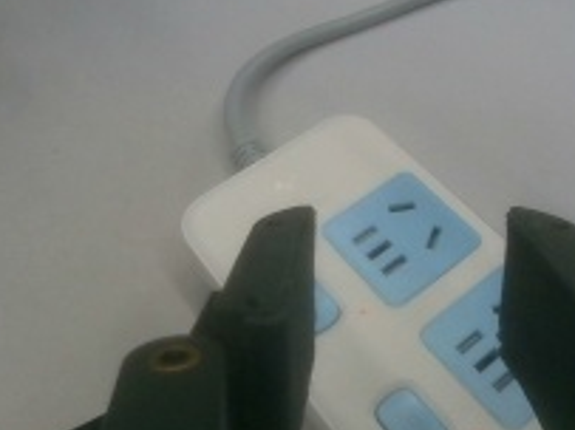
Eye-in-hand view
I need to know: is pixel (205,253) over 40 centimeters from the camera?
No.
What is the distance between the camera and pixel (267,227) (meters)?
About 0.098 meters.
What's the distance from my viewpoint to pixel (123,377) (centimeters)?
About 6.9 centimeters.
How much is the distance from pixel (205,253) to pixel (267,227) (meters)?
About 0.085 meters.
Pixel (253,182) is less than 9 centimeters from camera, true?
No.
